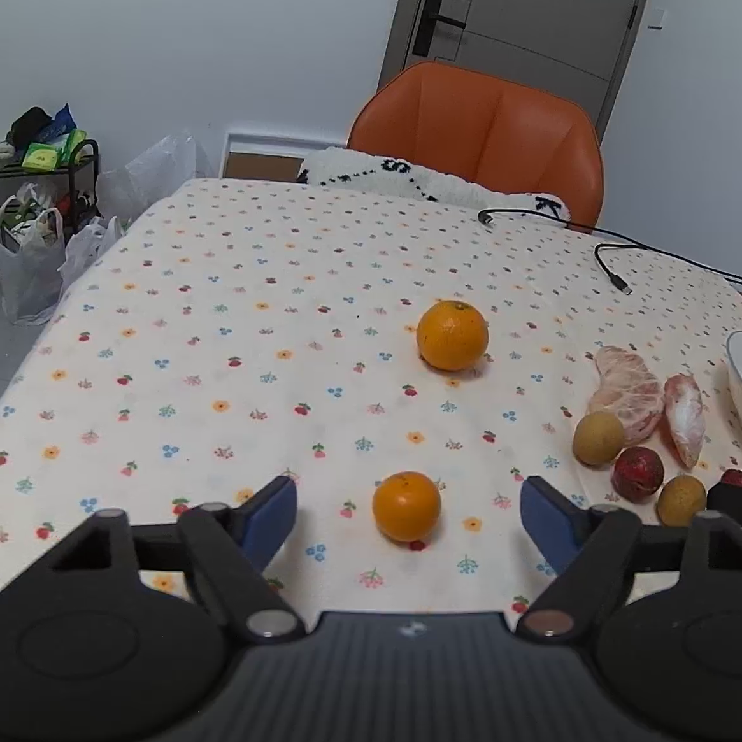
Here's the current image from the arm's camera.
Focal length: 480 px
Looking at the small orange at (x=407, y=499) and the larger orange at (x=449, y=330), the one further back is the larger orange.
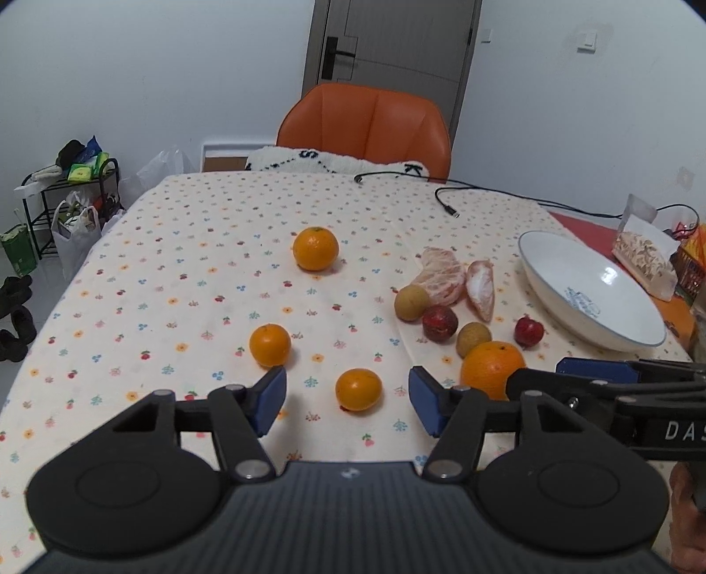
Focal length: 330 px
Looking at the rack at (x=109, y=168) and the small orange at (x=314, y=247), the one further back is the rack.
